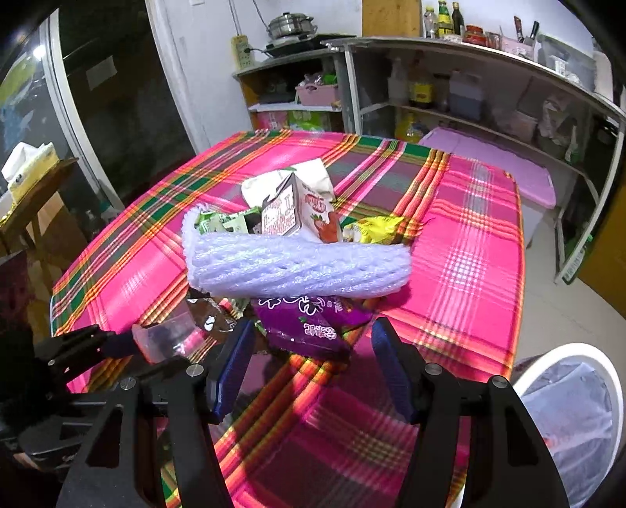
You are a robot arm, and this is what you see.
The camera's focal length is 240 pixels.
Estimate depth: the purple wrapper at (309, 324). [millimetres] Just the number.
112
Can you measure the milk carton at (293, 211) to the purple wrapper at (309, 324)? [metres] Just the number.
0.071
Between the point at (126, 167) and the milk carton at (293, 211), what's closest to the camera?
milk carton at (293, 211)
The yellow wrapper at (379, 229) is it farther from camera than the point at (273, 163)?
No
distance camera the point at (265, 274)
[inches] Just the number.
4.4
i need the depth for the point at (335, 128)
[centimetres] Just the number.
100.5
